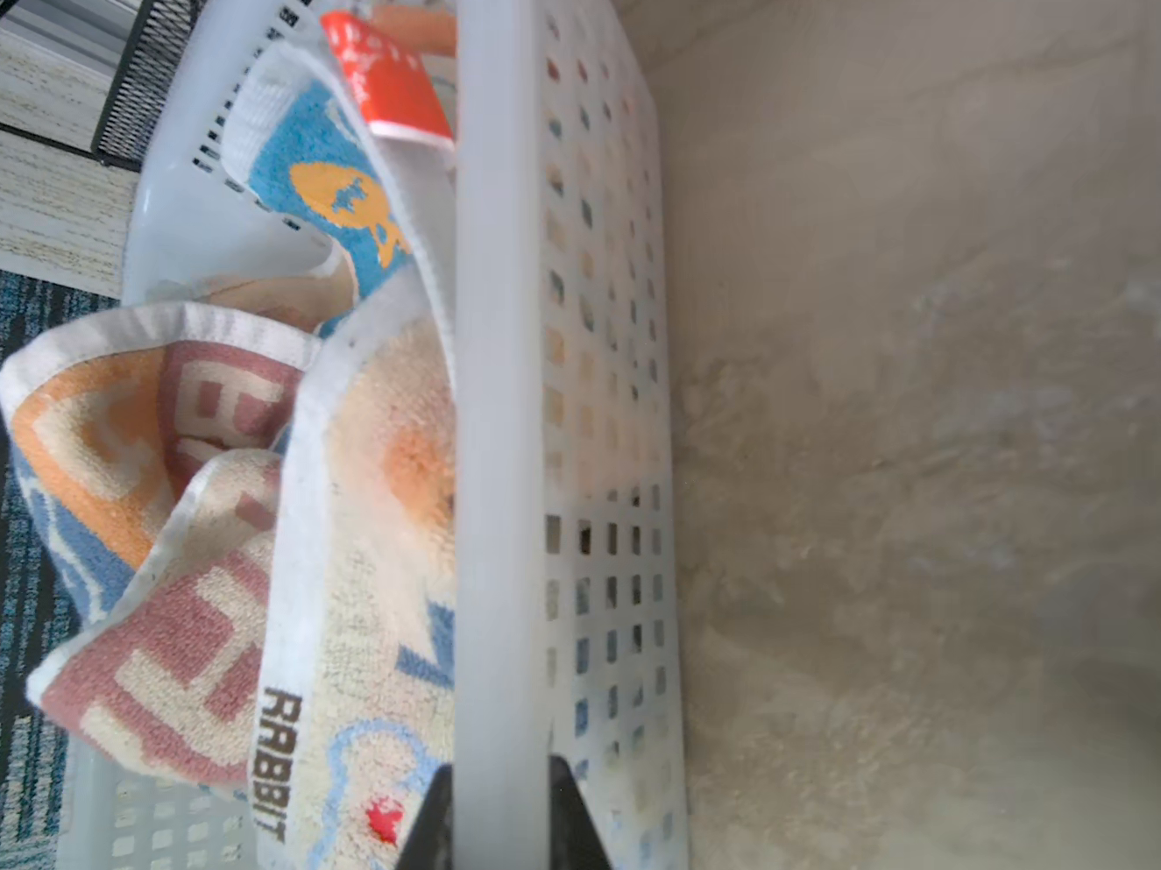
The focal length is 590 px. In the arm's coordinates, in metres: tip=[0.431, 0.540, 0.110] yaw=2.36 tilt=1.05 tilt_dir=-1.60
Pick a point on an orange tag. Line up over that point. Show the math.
Orange tag: at (385, 71)
Going straight down, the gripper lands at: (757, 727)
Error right in the image ≈ -0.003 m
Error up in the image ≈ 0.118 m
Image right, in the arm's axes = (cos(yaw), sin(yaw)) = (cos(2.36), sin(2.36)) = (-0.710, 0.704)
Image up, in the arm's axes = (-sin(yaw), cos(yaw)) = (-0.704, -0.710)
Move = error right × image right + error up × image up = -0.003 × (-0.710, 0.704) + 0.118 × (-0.704, -0.710) = (-0.081, -0.086) m
Target = tip + move = (0.431, 0.540) + (-0.081, -0.086) = (0.350, 0.454) m
Distance to move = √((-0.081)² + (-0.086)²) = 0.118 m
Lined up before the move (within 0.02 m)? 0.118 ≥ 0.02, so no
